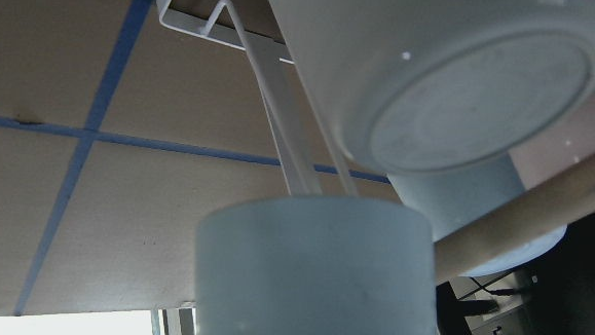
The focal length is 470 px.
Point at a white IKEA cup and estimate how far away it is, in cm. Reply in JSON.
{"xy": [314, 287], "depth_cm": 9.9}
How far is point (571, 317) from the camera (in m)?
0.538
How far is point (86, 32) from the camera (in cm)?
25.7
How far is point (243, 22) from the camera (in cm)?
27.3
